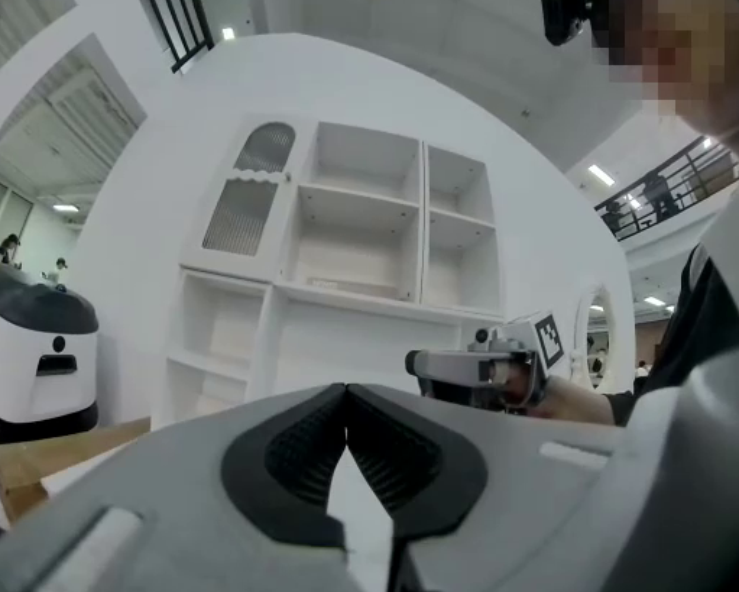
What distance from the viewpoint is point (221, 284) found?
589 mm

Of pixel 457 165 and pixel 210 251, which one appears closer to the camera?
pixel 210 251

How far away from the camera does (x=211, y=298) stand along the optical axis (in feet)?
2.22

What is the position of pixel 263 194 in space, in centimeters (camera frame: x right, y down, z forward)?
(-31.8, -30.8, 57.6)

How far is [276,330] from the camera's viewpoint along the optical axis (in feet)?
2.21

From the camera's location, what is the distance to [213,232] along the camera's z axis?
0.53 m

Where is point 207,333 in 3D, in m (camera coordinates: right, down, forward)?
(-0.597, 0.151, 0.684)

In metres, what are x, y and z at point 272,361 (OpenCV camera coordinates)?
(-0.314, 0.220, 0.666)

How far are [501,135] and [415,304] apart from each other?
1540mm

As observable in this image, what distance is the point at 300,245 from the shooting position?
81.8 cm

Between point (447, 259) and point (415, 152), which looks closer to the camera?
point (415, 152)

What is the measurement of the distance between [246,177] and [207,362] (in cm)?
57.5

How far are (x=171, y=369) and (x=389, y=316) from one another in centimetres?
75.9

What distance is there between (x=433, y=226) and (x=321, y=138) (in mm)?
567

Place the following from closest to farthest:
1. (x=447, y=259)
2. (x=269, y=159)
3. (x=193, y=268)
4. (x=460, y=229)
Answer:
(x=193, y=268), (x=269, y=159), (x=460, y=229), (x=447, y=259)

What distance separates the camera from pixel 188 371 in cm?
55.9

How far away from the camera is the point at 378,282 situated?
848mm

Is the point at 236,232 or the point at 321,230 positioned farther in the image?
the point at 321,230

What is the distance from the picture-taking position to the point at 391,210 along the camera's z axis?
2.289ft

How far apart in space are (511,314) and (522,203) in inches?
26.94

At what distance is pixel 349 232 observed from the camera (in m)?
0.86

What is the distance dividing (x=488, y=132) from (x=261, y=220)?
1583 millimetres

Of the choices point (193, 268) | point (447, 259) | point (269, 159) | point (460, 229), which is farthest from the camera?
point (447, 259)
